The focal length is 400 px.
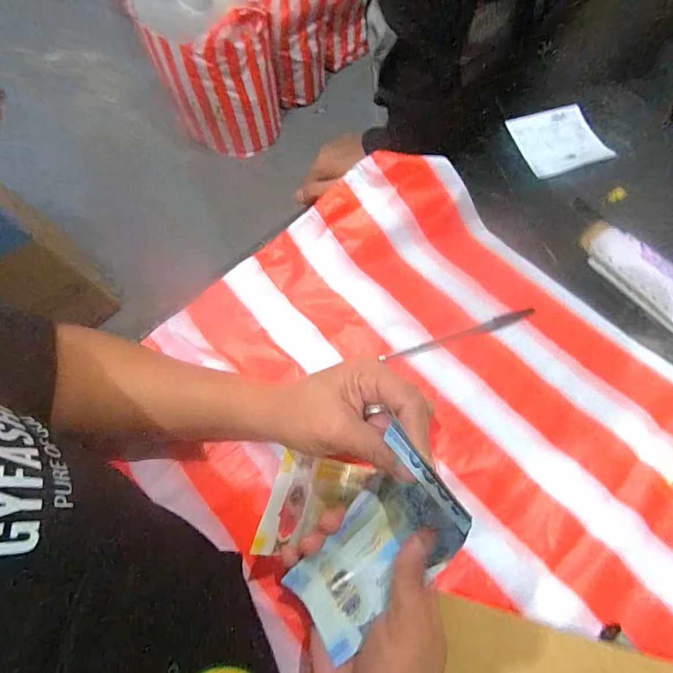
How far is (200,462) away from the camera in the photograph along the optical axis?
0.319 metres

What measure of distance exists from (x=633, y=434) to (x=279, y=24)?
151.7cm

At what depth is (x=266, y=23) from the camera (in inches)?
48.74

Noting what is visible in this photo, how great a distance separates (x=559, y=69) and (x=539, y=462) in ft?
1.504

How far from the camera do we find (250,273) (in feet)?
1.178

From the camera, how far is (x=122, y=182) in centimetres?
158.3

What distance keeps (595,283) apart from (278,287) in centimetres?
30.3

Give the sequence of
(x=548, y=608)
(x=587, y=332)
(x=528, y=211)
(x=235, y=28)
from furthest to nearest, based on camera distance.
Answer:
1. (x=235, y=28)
2. (x=528, y=211)
3. (x=587, y=332)
4. (x=548, y=608)

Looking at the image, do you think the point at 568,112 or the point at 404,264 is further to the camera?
the point at 568,112

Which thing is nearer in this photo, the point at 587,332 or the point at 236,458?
the point at 236,458

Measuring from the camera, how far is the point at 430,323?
36.0cm

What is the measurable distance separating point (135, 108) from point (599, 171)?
180.7 cm

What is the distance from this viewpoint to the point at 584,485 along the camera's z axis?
0.310 meters

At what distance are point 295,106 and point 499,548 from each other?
169.5cm

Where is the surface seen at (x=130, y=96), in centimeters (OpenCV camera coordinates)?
(-88.1, -102.7, 169.2)

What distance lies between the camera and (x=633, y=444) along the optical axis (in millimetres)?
318

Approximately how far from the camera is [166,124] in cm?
155.7

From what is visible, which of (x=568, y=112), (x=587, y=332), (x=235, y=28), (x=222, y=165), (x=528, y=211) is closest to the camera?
(x=587, y=332)

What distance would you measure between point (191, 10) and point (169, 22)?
10.4 cm

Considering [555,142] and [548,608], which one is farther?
[555,142]

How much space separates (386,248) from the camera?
37.5cm

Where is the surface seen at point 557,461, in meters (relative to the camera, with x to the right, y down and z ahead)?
(0.178, 0.100, 0.318)

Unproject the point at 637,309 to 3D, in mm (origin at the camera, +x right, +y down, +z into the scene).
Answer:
(281, -25, 369)
